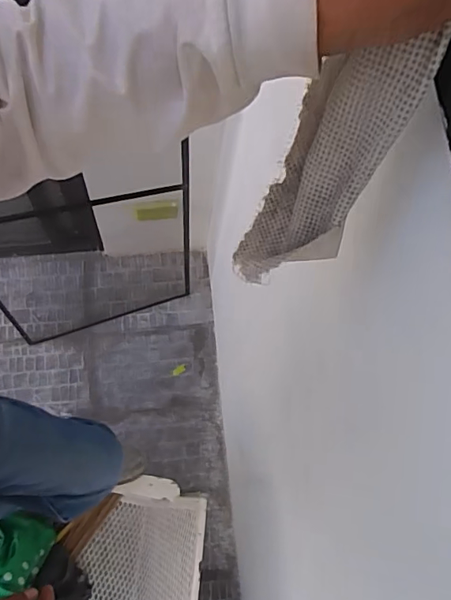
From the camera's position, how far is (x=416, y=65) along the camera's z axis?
32.5 cm

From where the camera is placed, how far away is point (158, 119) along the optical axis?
0.32 meters

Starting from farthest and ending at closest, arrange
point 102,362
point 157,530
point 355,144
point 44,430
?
point 102,362, point 157,530, point 44,430, point 355,144

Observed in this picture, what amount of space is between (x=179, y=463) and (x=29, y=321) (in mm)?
740

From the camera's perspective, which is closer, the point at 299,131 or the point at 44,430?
the point at 299,131

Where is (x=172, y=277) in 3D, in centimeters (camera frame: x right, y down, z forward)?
(-20.2, -6.2, 178.9)

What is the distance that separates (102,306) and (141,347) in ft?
0.70

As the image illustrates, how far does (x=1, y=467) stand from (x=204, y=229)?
1.26m

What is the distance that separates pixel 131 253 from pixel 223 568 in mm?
1153

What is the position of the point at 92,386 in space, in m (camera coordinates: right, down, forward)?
(-0.474, 0.320, 1.625)

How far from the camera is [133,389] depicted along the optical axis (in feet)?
5.33

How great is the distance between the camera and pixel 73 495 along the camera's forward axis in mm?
634

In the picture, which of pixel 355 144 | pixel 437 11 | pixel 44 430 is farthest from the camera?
pixel 44 430

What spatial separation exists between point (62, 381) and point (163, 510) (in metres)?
0.72

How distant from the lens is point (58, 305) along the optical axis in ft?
5.62

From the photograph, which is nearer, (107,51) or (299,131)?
(107,51)

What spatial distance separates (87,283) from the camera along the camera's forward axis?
1.76m

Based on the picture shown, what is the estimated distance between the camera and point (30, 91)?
0.30 m

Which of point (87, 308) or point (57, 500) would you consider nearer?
point (57, 500)

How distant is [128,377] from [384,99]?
56.36 inches

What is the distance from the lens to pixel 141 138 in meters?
0.33

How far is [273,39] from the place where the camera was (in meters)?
0.28

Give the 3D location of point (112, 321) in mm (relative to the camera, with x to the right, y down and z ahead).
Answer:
(-416, 95, 1717)
